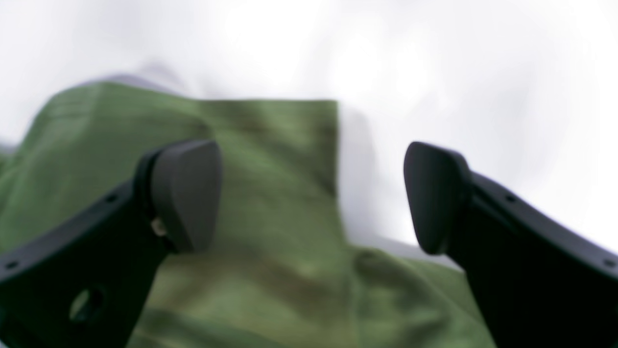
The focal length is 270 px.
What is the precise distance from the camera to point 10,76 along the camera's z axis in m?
0.134

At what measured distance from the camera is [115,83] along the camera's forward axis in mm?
134

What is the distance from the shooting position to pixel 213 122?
0.128m

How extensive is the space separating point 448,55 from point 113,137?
0.155m

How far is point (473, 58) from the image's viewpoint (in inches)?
5.19

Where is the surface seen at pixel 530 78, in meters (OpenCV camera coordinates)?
(0.110, -0.048, 0.132)

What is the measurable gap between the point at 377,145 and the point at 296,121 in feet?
0.139

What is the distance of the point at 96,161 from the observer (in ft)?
0.350

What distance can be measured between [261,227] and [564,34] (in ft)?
0.582

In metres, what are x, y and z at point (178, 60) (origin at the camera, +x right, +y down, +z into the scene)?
(-0.065, -0.056, 0.133)

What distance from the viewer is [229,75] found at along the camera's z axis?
13.3cm

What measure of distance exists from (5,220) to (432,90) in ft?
0.639

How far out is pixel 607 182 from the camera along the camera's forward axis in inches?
5.30

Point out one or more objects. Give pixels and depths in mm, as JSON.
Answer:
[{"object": "t-shirt", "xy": [271, 159], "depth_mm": 132}]

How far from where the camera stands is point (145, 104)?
0.115 meters
